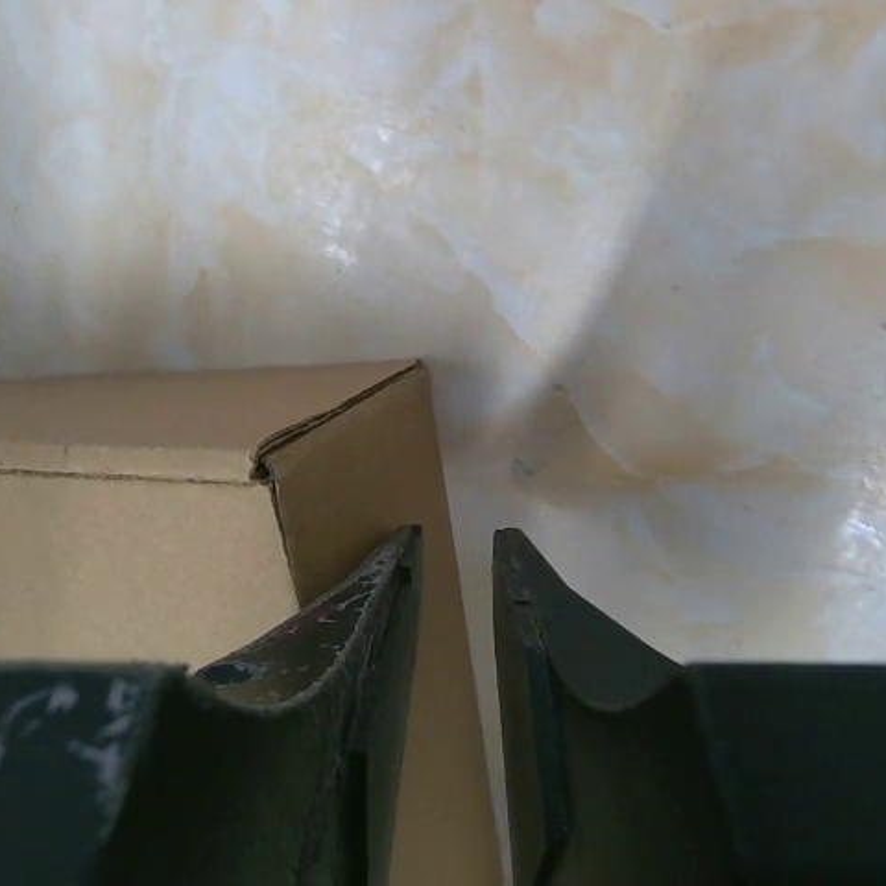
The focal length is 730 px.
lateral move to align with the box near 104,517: Left 0.061 m.
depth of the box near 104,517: 0.129 m.
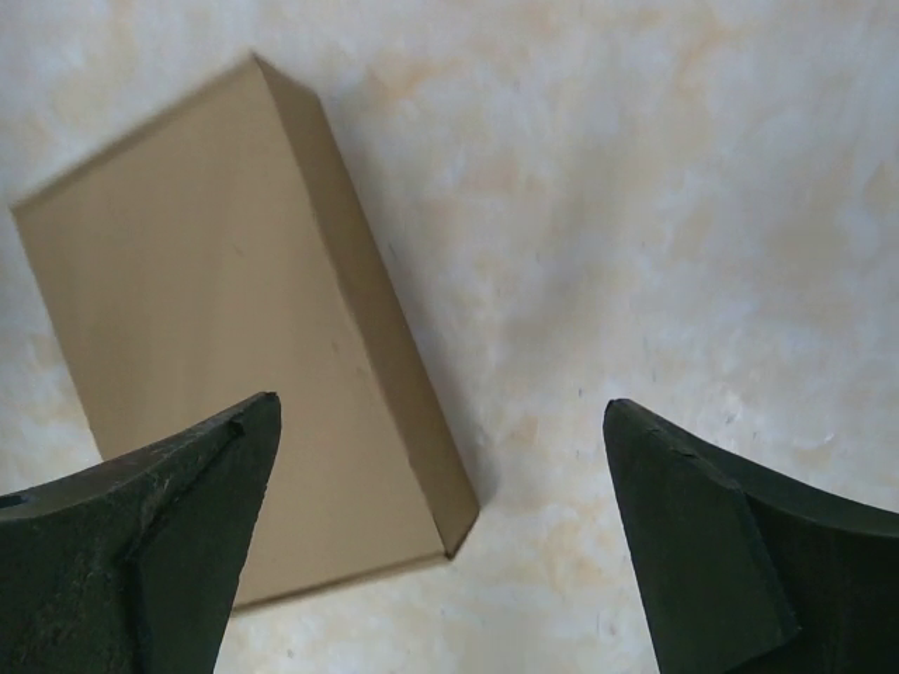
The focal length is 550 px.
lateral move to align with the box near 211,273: Left 0.117 m.
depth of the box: 0.279 m.
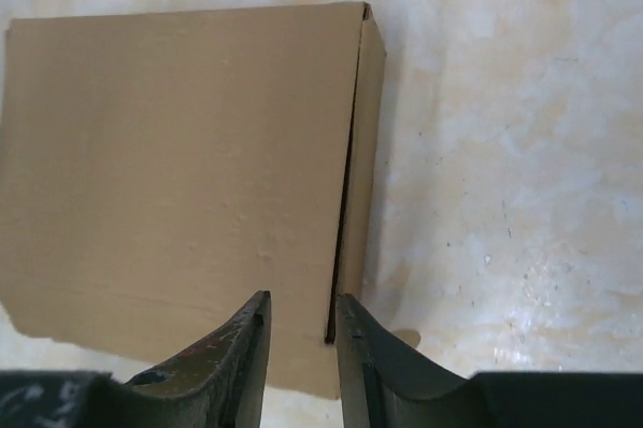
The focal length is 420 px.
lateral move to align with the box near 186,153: Left 0.070 m.
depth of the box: 0.252 m.
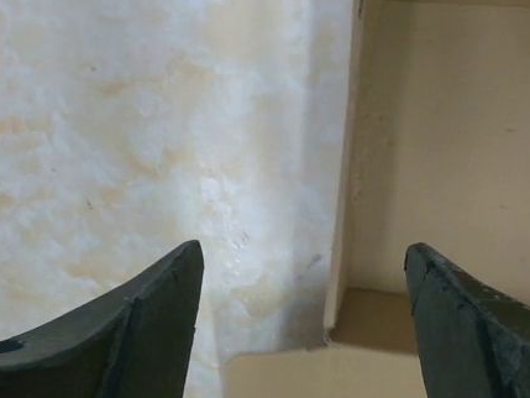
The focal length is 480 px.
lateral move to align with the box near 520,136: Right 0.122 m.
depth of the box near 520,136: 0.279 m.
